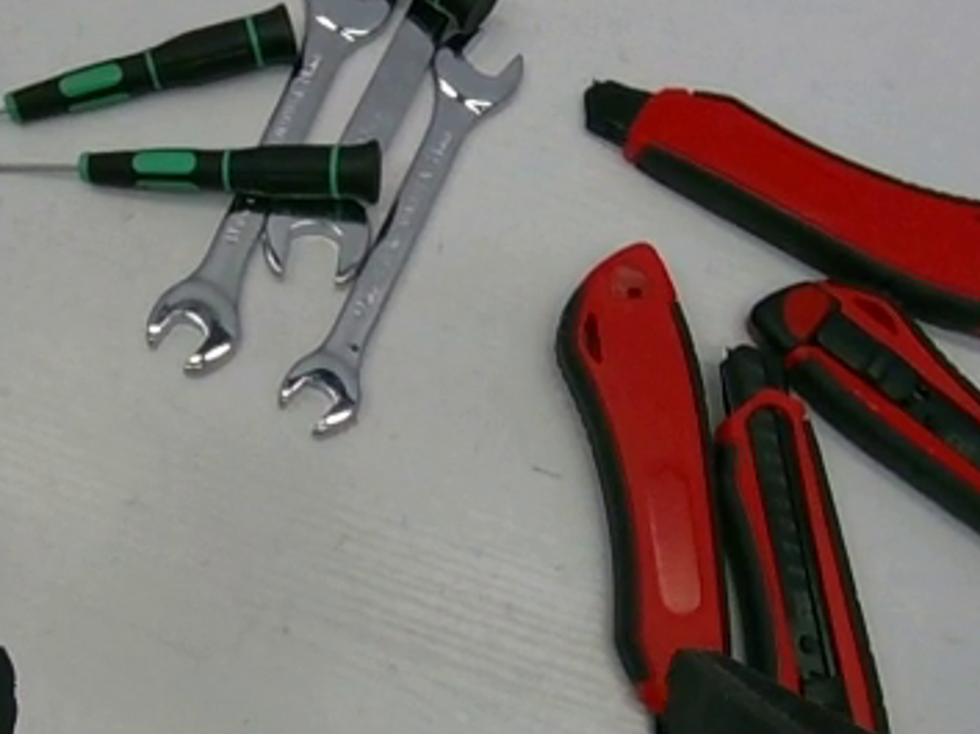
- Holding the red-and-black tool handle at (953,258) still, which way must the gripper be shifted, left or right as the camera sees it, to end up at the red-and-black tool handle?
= right
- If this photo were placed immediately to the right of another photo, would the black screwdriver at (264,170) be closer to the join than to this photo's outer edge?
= yes
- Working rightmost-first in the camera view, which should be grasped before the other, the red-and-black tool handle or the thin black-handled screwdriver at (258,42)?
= the red-and-black tool handle
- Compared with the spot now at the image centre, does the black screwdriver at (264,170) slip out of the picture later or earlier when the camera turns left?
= later
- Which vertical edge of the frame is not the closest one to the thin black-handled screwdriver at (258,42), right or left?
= right
